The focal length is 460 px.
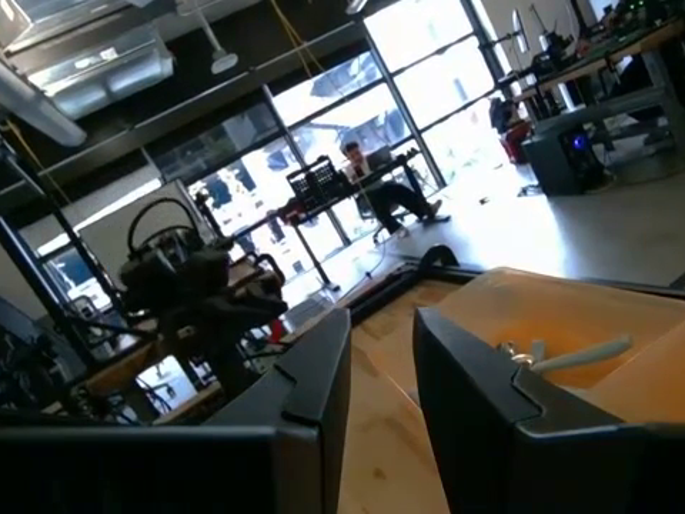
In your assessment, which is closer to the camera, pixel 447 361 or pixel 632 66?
pixel 447 361

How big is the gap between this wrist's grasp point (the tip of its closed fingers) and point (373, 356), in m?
0.550

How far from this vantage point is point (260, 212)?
4732 mm

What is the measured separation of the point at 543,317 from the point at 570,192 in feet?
11.415

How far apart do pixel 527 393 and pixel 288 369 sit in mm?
36

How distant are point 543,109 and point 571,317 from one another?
3.996 metres

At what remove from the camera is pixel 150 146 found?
14.976ft

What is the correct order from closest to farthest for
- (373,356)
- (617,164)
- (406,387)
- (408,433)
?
(408,433) → (406,387) → (373,356) → (617,164)

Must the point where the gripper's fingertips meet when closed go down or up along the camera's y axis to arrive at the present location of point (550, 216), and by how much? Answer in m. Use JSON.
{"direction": "up", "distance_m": 0.317}

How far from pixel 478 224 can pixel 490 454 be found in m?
4.220

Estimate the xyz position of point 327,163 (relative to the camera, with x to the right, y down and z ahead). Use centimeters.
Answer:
(-14.5, -92.0, 461.1)

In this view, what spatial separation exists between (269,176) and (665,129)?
11.025ft

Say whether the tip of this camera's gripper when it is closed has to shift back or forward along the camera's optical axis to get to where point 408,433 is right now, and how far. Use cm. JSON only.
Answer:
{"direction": "forward", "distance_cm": 32.9}

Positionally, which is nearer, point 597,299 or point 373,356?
point 597,299

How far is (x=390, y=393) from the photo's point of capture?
527mm

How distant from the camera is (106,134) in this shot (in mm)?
4480

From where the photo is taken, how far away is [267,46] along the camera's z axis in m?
4.717

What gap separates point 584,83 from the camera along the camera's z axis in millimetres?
3531

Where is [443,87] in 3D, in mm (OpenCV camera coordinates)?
(1084, -1817, 4998)

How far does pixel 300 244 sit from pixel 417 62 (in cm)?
230.9

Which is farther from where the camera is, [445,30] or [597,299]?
[445,30]

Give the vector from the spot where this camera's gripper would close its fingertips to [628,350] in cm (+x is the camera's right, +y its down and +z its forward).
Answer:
(21.4, 5.5, 25.3)

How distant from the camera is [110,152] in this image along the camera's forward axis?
449.8cm

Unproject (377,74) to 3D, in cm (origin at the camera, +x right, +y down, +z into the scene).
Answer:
(37.0, -191.0, 489.3)

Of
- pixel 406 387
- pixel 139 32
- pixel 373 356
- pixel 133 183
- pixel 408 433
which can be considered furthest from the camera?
pixel 133 183

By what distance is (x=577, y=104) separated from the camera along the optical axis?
3626mm

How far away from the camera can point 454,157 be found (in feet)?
16.554
